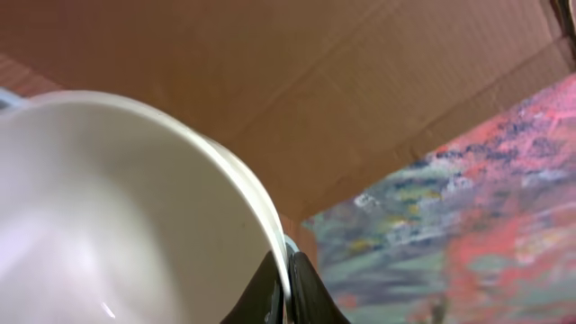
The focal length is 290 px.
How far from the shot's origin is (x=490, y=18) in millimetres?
299

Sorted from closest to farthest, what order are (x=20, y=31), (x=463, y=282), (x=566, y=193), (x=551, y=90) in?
(x=20, y=31) < (x=551, y=90) < (x=566, y=193) < (x=463, y=282)

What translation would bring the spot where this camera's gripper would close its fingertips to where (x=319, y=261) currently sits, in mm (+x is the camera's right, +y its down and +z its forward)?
(77, 188, 550)

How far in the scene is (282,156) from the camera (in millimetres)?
422

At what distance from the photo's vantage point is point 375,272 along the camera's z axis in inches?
26.72

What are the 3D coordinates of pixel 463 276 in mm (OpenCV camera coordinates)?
(426, 278, 693)

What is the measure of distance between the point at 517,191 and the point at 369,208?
247mm

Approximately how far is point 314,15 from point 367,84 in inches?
4.01

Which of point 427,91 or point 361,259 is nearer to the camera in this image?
point 427,91

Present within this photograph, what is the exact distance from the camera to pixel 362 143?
40.7cm

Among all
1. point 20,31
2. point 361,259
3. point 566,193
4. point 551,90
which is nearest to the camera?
point 20,31

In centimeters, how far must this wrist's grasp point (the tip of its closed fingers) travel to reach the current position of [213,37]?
28.1

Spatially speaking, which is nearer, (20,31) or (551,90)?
(20,31)

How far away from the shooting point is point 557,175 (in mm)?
465

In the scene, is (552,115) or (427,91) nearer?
(427,91)

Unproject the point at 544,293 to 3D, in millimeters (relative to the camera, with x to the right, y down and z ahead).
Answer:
(670, 344, 750)

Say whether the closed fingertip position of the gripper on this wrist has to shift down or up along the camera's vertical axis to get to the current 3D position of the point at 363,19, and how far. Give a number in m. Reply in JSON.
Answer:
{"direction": "up", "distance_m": 0.180}

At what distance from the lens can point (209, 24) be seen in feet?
0.985

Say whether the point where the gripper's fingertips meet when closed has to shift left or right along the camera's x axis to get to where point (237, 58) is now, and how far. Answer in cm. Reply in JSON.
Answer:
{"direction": "left", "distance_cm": 5.3}

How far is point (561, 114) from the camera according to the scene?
389 mm

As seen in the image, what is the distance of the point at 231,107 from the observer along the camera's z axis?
36.7cm

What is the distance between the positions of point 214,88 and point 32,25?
0.192m

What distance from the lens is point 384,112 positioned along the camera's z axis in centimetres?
37.3

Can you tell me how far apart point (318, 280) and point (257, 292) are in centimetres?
1.6

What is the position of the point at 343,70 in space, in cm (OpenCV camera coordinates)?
(6.6, -10.3, 33.4)

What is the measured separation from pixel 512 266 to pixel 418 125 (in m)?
0.524

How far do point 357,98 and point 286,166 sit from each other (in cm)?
14.3
